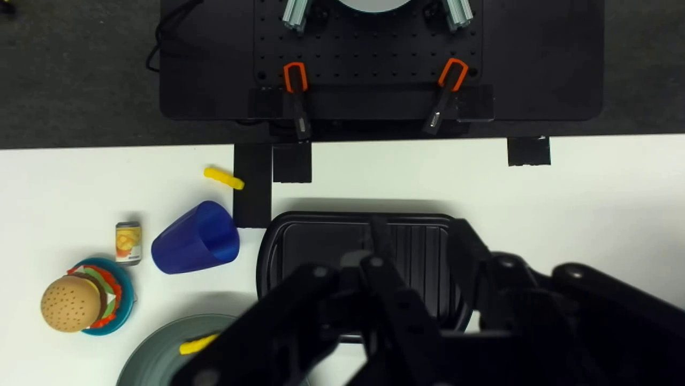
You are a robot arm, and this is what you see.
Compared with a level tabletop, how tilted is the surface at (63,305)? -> 5 deg
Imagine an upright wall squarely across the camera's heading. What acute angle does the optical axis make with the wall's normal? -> 84 deg
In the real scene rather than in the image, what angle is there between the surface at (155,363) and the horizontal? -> 35 deg
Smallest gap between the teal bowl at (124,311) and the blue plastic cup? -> 73 mm
